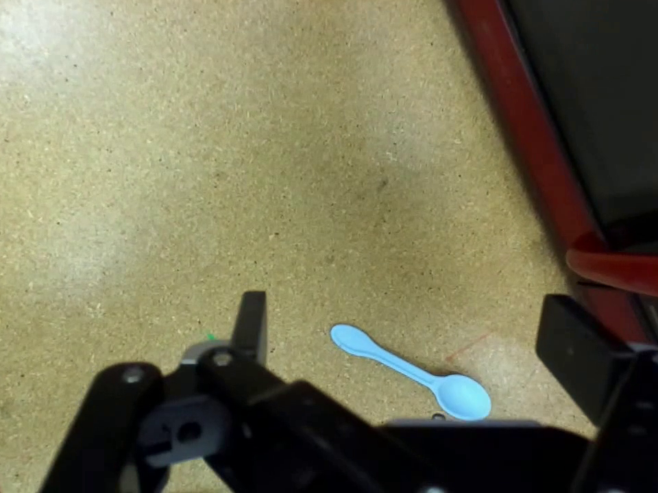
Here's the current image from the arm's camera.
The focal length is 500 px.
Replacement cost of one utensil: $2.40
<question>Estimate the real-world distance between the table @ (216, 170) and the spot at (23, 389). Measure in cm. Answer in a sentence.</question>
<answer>The distance separating the table @ (216, 170) and the spot at (23, 389) is roughly 20 centimeters.</answer>
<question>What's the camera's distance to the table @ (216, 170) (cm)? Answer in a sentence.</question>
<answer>Judging by eye, the table @ (216, 170) is 37 centimeters from the camera.</answer>
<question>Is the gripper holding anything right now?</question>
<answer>No, it doesn't appear to be</answer>
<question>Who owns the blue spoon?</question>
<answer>Can't tell from the photo</answer>
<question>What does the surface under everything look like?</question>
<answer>Tan, speckled, like particle board</answer>
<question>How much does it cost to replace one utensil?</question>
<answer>$2.40</answer>
